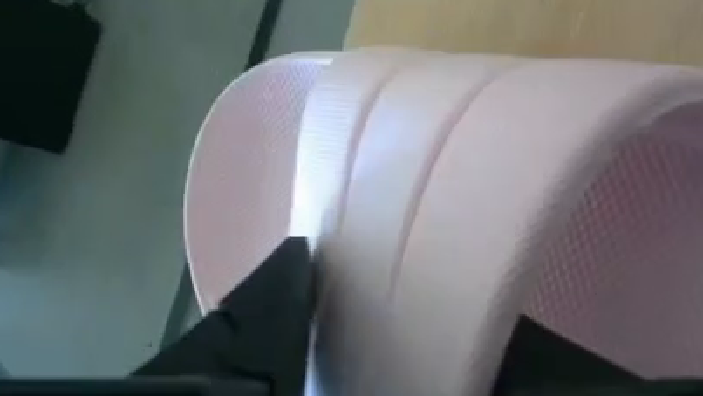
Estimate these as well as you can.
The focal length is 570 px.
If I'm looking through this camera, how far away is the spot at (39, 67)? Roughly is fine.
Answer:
88 inches
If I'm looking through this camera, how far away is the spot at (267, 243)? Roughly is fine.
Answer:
7 inches
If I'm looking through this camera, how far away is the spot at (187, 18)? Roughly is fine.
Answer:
78 inches
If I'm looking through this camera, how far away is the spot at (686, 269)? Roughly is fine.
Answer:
5 inches
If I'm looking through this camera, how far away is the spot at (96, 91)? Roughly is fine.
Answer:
90 inches
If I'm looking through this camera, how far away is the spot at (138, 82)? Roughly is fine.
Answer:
83 inches
